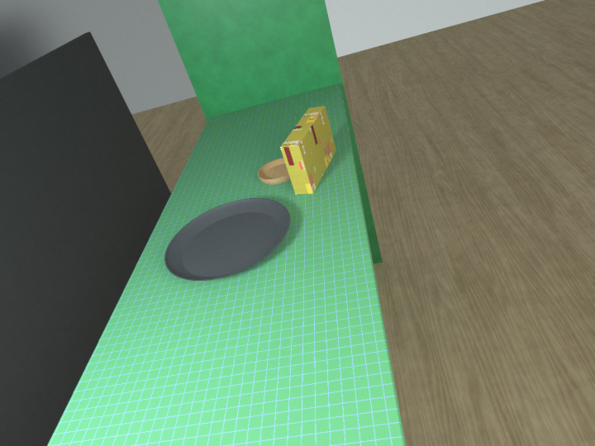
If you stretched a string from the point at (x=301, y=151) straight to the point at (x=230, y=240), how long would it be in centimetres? 25
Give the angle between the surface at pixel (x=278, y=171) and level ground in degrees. 1
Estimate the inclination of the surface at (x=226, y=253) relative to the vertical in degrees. 90
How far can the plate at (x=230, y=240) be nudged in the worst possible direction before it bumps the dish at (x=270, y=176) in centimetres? 9
